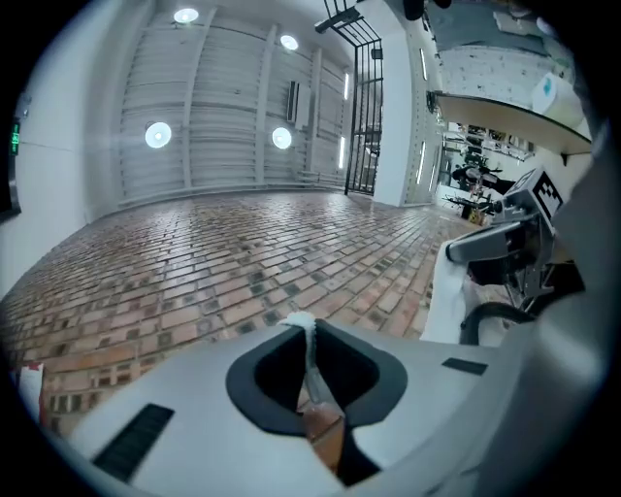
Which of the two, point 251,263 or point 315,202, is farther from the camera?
point 315,202

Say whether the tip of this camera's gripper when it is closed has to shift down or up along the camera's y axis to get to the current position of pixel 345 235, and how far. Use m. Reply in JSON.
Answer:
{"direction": "up", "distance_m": 0.116}

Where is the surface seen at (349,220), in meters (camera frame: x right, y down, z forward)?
(0.361, -0.219, 1.281)

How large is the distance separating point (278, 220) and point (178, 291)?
0.837 m

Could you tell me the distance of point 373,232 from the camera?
3.388 ft

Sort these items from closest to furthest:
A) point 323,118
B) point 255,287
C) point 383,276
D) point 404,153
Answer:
point 255,287
point 383,276
point 404,153
point 323,118

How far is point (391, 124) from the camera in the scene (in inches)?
91.67

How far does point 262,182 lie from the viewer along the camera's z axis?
3918 mm

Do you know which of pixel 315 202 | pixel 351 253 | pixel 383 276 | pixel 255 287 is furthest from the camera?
pixel 315 202

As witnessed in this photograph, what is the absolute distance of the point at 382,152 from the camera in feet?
8.749

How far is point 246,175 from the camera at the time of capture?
142.88 inches

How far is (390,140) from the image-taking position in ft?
8.085

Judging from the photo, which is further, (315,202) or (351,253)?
(315,202)

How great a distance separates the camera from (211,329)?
283 millimetres

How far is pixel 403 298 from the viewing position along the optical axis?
42.9cm

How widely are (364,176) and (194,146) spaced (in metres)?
4.252

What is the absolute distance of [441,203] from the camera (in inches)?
214.09

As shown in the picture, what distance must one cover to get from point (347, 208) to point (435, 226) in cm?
118.6

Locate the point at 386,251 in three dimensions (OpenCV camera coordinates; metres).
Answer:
(0.424, 0.038, 0.750)

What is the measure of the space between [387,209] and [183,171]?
4.283 meters

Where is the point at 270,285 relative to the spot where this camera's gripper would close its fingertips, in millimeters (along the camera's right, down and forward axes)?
(-135, 79, 344)

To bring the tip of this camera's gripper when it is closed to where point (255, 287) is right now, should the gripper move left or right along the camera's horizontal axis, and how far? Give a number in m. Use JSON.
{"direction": "left", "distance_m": 0.180}

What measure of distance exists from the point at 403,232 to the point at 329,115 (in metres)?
5.733

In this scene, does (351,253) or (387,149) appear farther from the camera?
(387,149)

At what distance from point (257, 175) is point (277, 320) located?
14.122 ft

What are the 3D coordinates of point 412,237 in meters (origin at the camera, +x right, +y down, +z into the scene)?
(0.828, -0.062, 1.030)

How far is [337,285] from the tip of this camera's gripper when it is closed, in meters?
0.390
